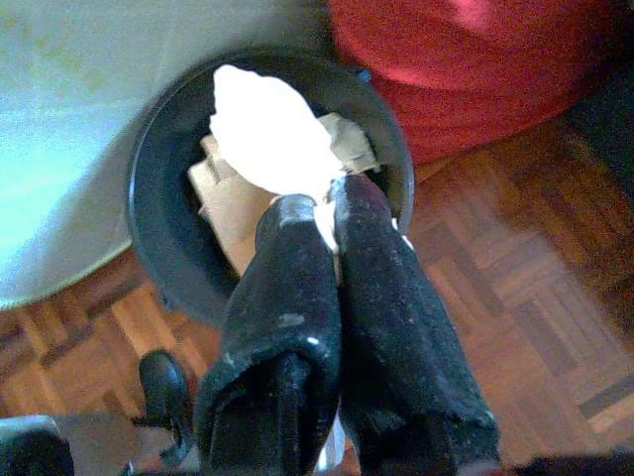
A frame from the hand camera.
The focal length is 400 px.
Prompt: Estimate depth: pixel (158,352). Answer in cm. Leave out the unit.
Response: 66.0

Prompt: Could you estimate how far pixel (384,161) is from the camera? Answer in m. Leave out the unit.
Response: 0.453

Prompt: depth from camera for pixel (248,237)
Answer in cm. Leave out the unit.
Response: 49.7

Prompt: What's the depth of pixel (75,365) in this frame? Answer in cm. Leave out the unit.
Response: 69.1

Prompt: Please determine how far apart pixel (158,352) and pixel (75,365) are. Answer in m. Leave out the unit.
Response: 0.164

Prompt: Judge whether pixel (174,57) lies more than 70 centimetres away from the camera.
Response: no

